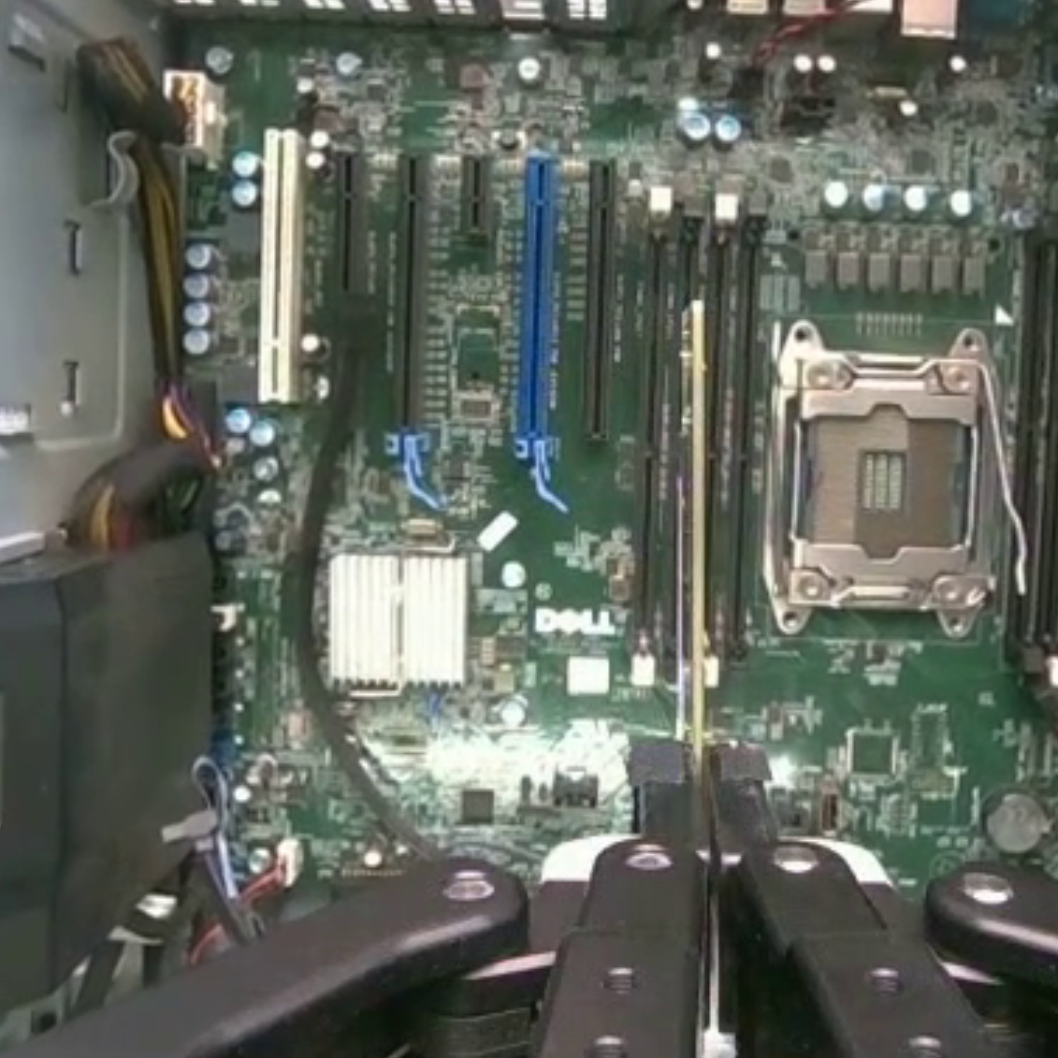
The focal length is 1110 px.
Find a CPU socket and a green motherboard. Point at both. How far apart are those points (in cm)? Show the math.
CPU socket: pixel (882, 509), depth ≈ 36.5 cm
Green motherboard: pixel (862, 259), depth ≈ 36.2 cm
Offset across the image ≈ 8.2 cm
Depth offset = 36.5 - 36.2 = 0.3 cm
Straight-line distance = √(offset across the image² + depth offset²) = √(8.2² + 0.3²) = 8.2 cm
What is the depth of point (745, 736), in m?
0.371
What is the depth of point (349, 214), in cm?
35.5
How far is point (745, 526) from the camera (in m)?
0.365
